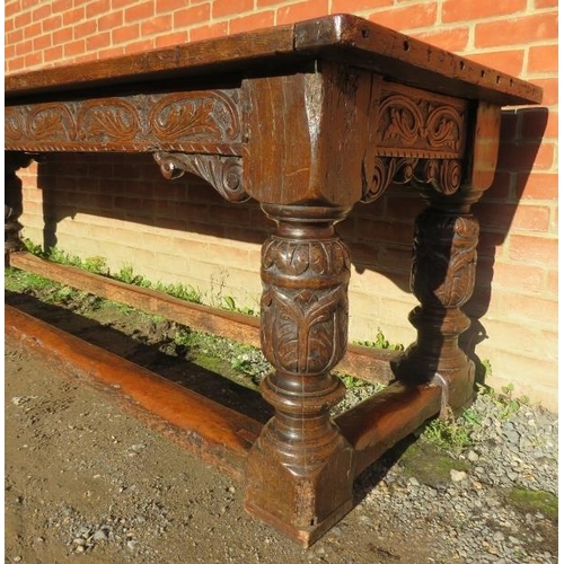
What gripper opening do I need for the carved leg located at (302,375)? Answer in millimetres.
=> It measures about 119 mm.
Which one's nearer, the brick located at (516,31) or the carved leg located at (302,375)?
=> the carved leg
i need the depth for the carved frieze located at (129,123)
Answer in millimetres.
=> Roughly 1665 mm.
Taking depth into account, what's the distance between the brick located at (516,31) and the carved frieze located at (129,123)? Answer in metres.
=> Roughly 0.84 m in a straight line.
